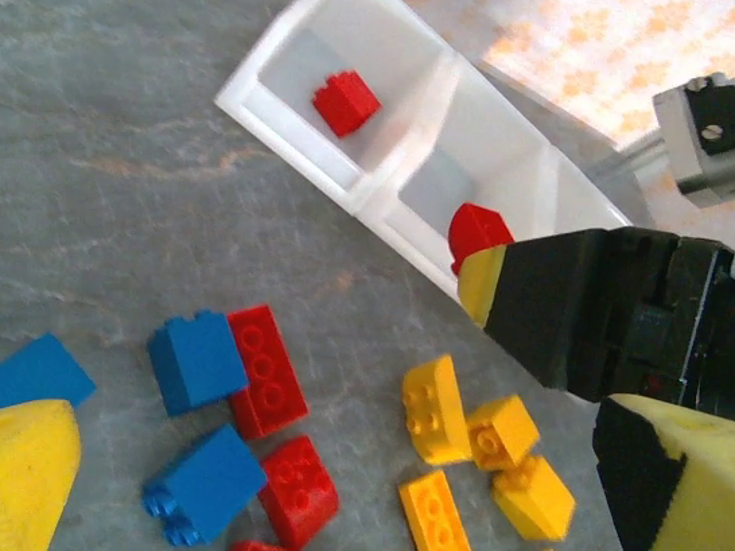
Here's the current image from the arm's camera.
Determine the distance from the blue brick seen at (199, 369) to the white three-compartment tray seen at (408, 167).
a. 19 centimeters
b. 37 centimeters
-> a.
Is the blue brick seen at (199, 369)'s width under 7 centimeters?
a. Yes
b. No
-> a.
